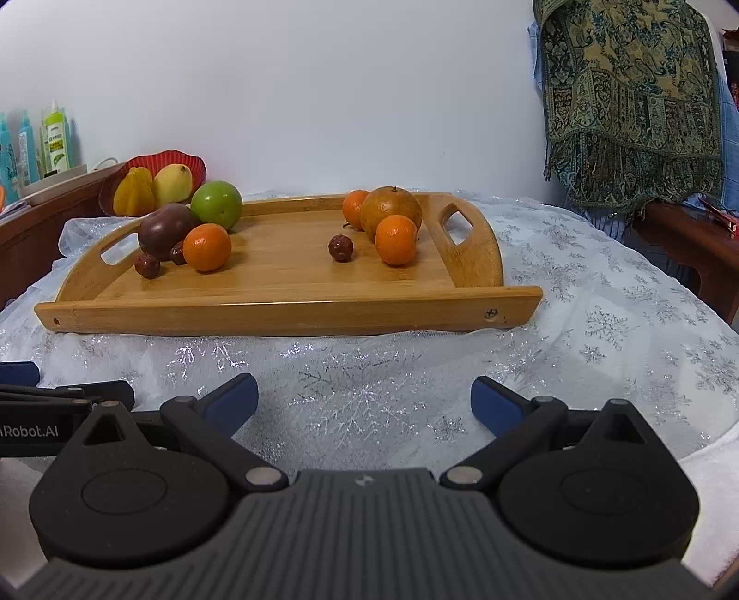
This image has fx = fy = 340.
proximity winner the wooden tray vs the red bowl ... the wooden tray
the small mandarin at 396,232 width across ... 3.0 cm
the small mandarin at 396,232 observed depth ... 24.0 cm
